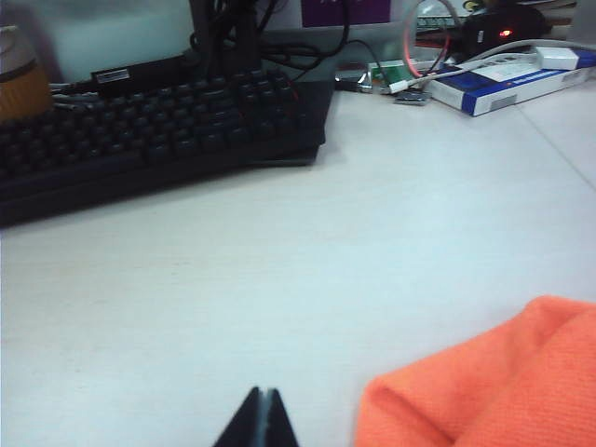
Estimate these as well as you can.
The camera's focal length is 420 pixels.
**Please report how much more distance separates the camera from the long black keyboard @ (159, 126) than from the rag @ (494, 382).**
Approx. 20.1 cm

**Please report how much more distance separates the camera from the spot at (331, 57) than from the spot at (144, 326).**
Approx. 28.9 cm

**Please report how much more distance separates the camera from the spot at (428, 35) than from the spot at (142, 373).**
Approx. 33.1 cm

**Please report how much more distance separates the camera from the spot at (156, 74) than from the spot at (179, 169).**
Approx. 15.6 cm

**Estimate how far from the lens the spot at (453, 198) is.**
Approx. 35.6 cm

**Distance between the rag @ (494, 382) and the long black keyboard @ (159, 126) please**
Approx. 35.1 cm

